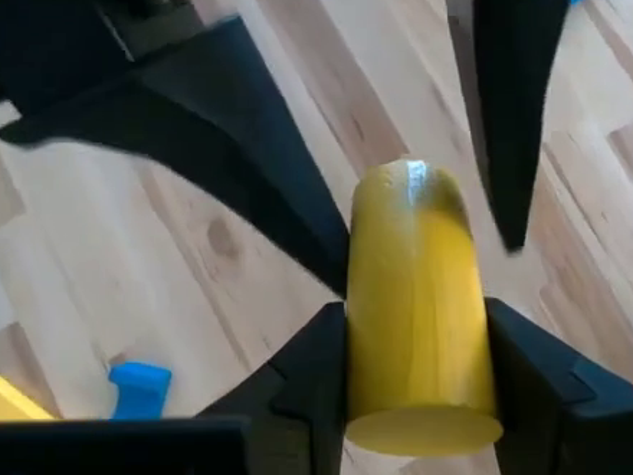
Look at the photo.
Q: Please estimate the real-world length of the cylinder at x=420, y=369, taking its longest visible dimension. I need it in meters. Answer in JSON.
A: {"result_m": 0.063}
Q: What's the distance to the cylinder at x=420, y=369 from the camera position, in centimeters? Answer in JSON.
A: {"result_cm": 8.0}
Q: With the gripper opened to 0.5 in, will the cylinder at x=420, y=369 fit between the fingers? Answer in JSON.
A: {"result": false}
